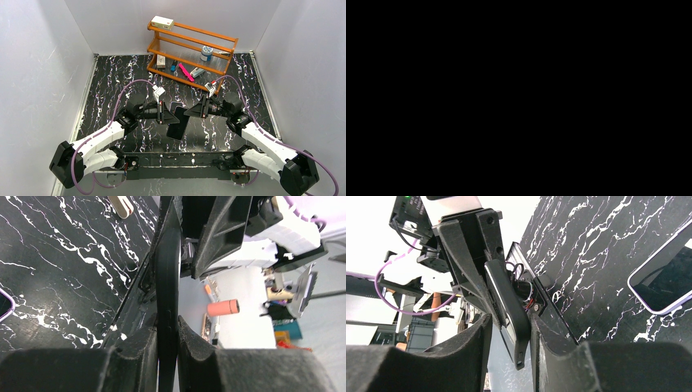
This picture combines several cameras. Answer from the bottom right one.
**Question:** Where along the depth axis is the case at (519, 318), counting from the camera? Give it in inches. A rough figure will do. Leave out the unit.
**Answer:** 6

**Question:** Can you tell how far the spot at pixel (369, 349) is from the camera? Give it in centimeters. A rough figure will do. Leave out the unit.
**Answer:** 3

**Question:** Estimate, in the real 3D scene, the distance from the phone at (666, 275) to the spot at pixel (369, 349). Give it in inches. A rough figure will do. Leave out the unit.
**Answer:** 12

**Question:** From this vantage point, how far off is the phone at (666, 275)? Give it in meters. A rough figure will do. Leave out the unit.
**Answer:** 0.24

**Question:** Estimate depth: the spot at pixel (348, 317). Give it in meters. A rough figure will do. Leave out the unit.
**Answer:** 2.65

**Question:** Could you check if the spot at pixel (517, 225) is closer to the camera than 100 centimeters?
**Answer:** yes

